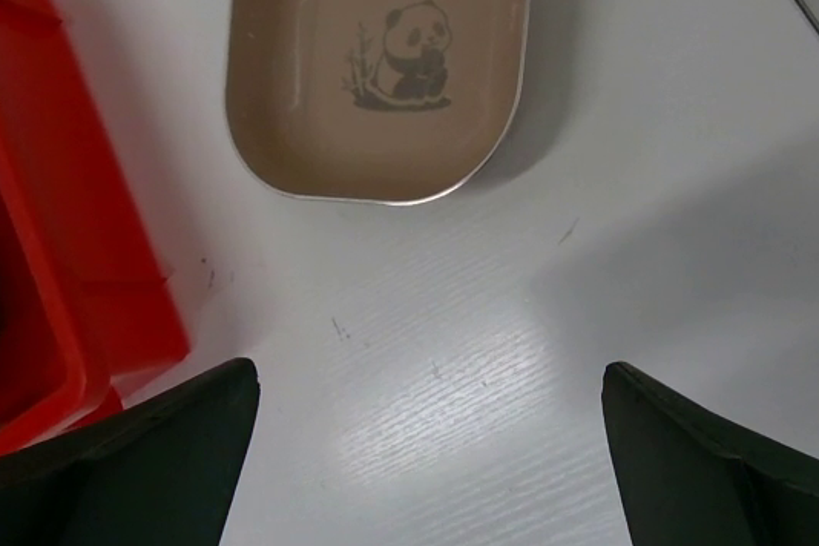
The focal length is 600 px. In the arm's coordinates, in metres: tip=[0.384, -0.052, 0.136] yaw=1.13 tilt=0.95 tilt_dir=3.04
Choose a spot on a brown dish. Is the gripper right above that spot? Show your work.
Brown dish: pixel (378, 43)
Where the gripper would land: (556, 341)
Gap right in the image ≈ -0.082 m
Gap up in the image ≈ 0.138 m
Image right, in the arm's axes = (cos(yaw), sin(yaw)) = (cos(1.13), sin(1.13)) = (0.427, 0.904)
Image up, in the arm's axes = (-sin(yaw), cos(yaw)) = (-0.904, 0.427)
Move = gap right × image right + gap up × image up = -0.082 × (0.427, 0.904) + 0.138 × (-0.904, 0.427) = (-0.160, -0.015) m
Target = tip + move = (0.384, -0.052) + (-0.160, -0.015) = (0.224, -0.067) m
Length of the move = √((-0.160)² + (-0.015)²) = 0.161 m
Lined up (within 0.02 m)? 0.161 ≥ 0.02, so no
